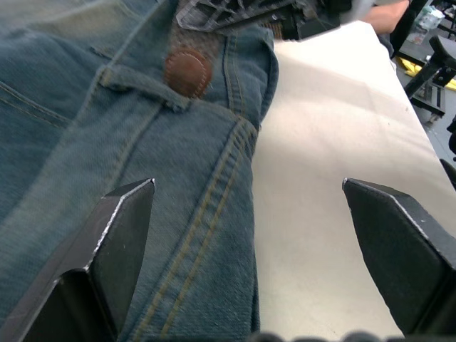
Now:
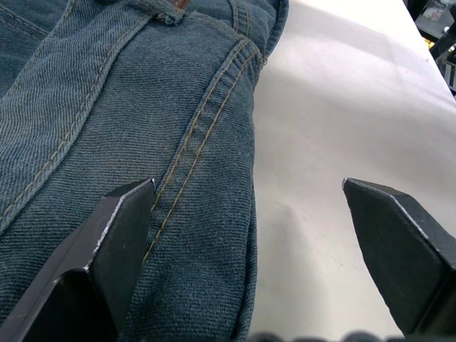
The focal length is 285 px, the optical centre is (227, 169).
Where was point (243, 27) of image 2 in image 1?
[237, 105]
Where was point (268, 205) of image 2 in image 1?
[267, 277]
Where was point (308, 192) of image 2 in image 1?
[302, 260]
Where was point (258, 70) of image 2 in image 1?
[254, 143]
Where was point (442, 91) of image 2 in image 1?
[422, 139]
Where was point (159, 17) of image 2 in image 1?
[167, 105]
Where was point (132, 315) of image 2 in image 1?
out of view
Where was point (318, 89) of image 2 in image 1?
[308, 150]
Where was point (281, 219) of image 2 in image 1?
[279, 291]
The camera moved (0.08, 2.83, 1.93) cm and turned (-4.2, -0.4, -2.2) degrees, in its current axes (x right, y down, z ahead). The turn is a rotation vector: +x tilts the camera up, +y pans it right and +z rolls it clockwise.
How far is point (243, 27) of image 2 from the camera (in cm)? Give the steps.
Match in image 1: (237, 105)
Lens distortion: small
Without the rotation = (237, 105) rotated by (4.2, 0.4, 2.2) degrees = (242, 83)
Disparity in y = 83 - 27 = 56 px
Pixels from centre = 83 - 169 = -86 px
Depth = (focal length * move down - pixels from centre * move ahead) / disparity = (285 * 2.83 - (-86) * 1.93) / 56 = (806.55 - (-165.98)) / 56 = 972.53 / 56 = 17.4 cm
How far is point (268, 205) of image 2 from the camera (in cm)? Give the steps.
Match in image 1: (267, 277)
Lens distortion: small
Without the rotation = (267, 277) rotated by (4.2, 0.4, 2.2) degrees = (264, 255)
Disparity in y = 255 - 205 = 50 px
Pixels from centre = 255 - 169 = 86 px
Depth = (focal length * move down - pixels from centre * move ahead) / disparity = (285 * 2.83 - 86 * 1.93) / 50 = (806.55 - 165.98) / 50 = 640.57 / 50 = 12.8 cm
